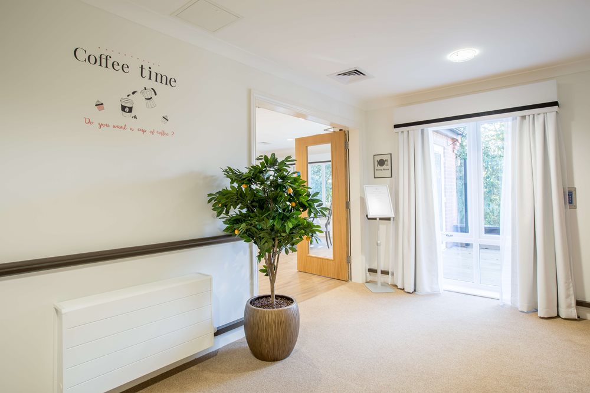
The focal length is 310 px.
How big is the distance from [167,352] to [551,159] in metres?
3.75

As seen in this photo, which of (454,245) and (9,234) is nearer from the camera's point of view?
(9,234)

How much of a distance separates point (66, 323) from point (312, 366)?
156 cm

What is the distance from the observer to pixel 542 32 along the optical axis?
97.1 inches

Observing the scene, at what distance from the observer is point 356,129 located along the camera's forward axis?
4285mm

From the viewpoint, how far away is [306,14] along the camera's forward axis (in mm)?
2160

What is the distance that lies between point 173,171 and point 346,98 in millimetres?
2552

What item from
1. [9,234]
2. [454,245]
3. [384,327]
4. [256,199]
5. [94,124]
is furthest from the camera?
[454,245]

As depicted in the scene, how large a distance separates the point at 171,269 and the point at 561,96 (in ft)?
13.0

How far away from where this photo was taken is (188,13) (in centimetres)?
211

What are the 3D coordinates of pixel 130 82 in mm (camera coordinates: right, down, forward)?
(-1074, -745, 2043)

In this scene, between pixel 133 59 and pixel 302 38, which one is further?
pixel 302 38

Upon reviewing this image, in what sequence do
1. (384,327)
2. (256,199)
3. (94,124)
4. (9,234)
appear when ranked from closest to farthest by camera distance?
(9,234) < (94,124) < (256,199) < (384,327)

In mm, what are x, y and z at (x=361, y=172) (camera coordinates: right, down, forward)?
(913, -324, 4312)

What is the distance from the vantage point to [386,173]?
4.25 meters

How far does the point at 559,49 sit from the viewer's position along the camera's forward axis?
109 inches

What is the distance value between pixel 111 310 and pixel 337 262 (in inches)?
127

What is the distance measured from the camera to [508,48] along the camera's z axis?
2715 mm

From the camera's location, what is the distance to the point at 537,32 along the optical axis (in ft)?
8.05

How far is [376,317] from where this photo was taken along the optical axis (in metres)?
3.12

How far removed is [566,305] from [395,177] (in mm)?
2165

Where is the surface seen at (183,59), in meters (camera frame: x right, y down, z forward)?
(-0.83, -1.02, 2.34)

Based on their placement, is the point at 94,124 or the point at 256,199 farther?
the point at 256,199
